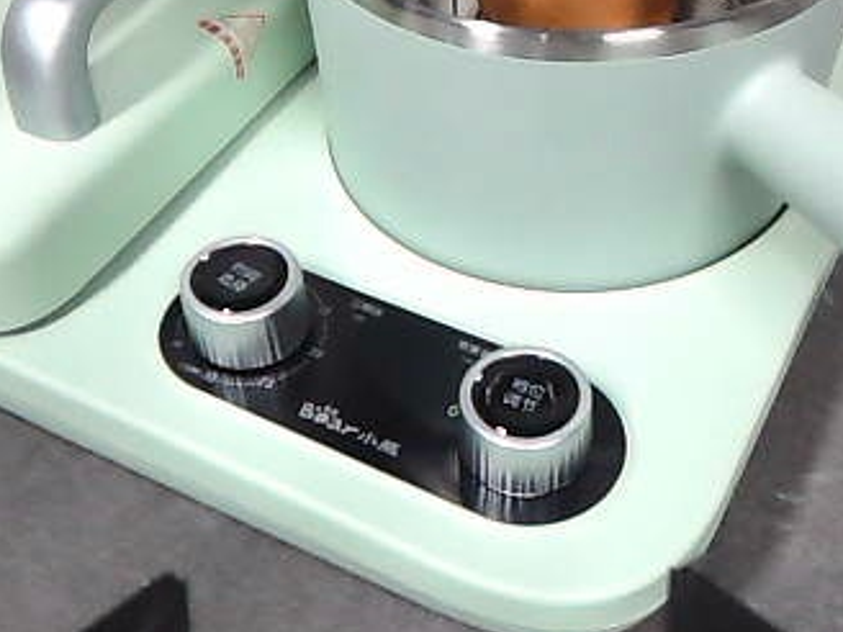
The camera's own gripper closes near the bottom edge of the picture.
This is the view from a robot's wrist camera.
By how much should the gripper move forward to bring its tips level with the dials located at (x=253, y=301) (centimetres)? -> 18.4 centimetres
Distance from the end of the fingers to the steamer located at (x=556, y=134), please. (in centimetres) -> 18.5 centimetres
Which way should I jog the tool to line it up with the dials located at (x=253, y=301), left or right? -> Left
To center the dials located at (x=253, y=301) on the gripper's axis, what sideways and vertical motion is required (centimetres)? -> Left 4.5 centimetres, down 3.1 centimetres
